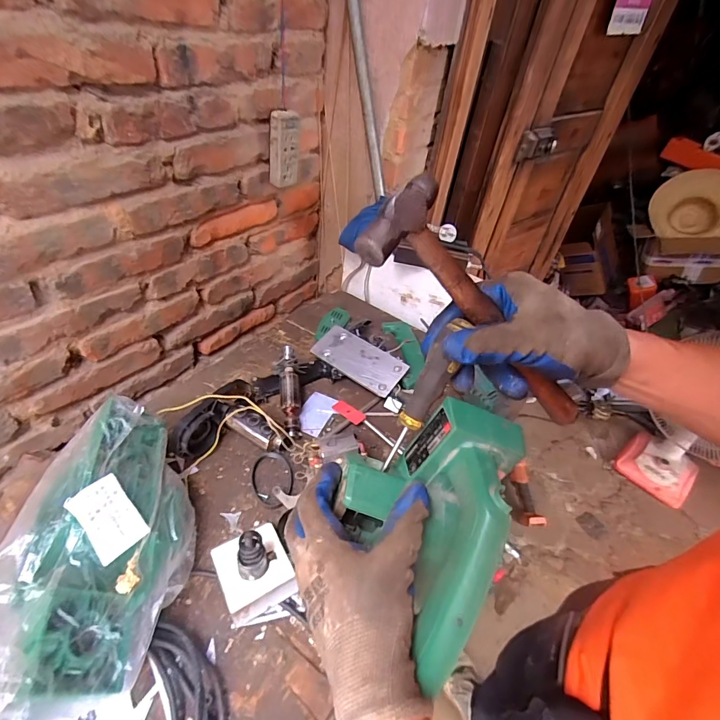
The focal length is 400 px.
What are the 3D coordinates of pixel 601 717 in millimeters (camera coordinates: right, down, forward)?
(182, 270, 300)

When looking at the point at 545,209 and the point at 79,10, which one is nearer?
the point at 79,10

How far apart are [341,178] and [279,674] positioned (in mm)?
972

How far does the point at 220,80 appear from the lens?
676mm

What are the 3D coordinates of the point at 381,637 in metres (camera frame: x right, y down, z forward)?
(0.013, 0.177, 0.252)

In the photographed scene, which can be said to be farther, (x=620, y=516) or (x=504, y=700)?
(x=620, y=516)

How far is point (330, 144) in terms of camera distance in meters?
0.94

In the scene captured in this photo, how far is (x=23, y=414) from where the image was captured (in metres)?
0.66

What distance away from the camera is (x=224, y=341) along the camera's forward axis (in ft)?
3.14

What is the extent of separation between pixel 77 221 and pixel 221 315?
361mm

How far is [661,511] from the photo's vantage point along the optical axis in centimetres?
145.0

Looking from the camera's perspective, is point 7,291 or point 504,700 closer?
point 7,291

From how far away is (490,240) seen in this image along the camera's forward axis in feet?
3.71

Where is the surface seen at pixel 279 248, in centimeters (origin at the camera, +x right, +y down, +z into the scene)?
(-19.8, -27.5, 97.6)

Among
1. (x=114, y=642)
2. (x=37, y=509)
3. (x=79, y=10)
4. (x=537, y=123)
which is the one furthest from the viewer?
(x=537, y=123)

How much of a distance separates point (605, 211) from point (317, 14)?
5.522ft

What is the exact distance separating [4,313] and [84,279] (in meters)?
0.12

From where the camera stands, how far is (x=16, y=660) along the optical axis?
27.3 cm

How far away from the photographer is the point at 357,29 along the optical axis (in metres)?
0.78

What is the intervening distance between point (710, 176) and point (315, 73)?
6.590ft

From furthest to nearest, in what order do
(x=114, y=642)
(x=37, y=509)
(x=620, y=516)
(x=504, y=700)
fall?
(x=620, y=516) → (x=504, y=700) → (x=37, y=509) → (x=114, y=642)

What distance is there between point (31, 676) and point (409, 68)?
98.2 centimetres

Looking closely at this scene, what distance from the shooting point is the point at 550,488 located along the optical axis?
1.47 m
